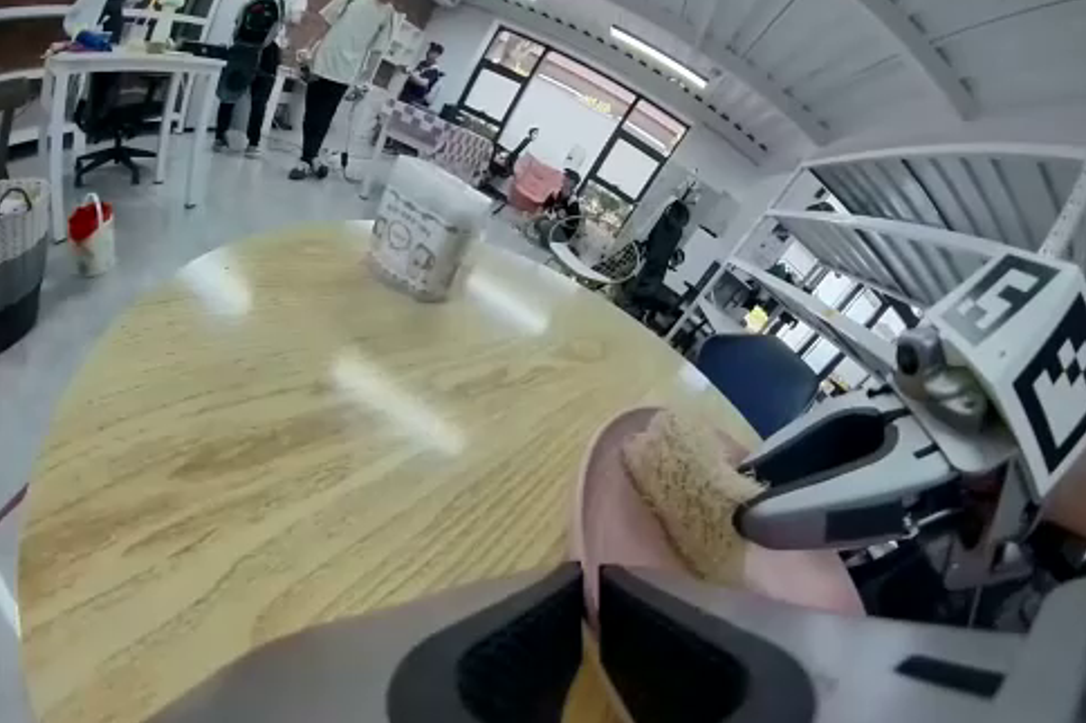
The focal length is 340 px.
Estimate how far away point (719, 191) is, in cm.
460.7
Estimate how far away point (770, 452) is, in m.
0.183
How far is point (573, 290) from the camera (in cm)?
43.6
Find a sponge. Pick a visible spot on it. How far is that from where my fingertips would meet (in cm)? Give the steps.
Where the fingertips would meet: at (608, 552), depth: about 11.0 cm
Sponge: at (680, 472), depth: about 16.3 cm
Forward = object depth - fingertip depth = 16.3 - 11.0 = 5.3 cm
Right of the fingertips: about 4.0 cm
Down from the fingertips: about -1.6 cm
Straight-line distance = sqrt(forward^2 + right^2 + down^2) = sqrt(5.3^2 + 4.0^2 + (-1.6)^2) = 6.8 cm
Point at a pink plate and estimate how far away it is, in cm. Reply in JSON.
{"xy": [615, 528], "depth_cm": 15.4}
